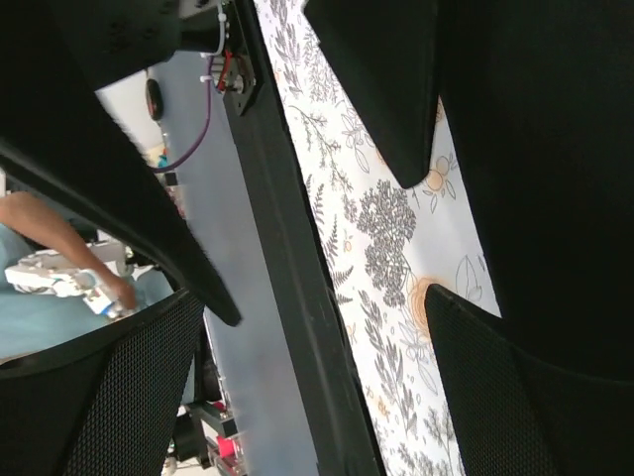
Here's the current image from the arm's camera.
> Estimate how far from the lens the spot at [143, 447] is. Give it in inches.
4 inches
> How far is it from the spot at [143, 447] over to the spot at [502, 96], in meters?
0.17 meters
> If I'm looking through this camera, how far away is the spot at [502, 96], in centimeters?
16 centimeters
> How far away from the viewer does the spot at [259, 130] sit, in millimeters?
411 millimeters
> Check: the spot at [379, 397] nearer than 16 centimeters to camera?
no
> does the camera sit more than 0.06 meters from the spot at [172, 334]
yes
